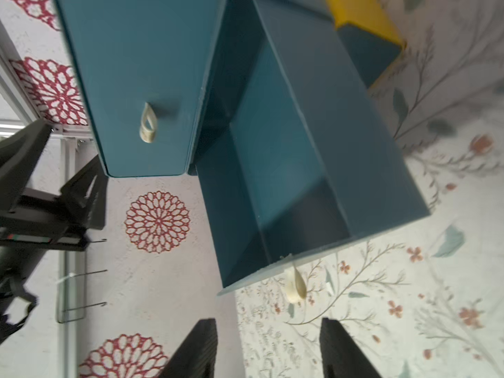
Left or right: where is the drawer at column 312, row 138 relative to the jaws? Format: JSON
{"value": "right"}
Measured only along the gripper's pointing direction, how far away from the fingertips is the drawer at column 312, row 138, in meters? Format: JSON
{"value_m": 0.035}
